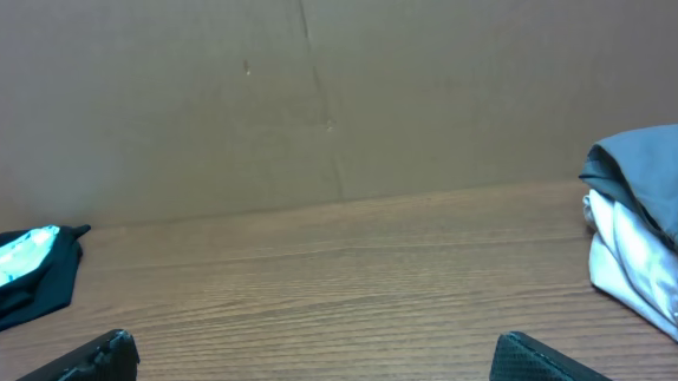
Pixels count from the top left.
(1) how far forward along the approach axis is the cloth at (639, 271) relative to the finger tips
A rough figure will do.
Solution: 0.19 m
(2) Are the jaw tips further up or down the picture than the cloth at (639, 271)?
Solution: down
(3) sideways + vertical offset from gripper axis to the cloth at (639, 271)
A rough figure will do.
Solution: 0.26 m to the right; 0.10 m down
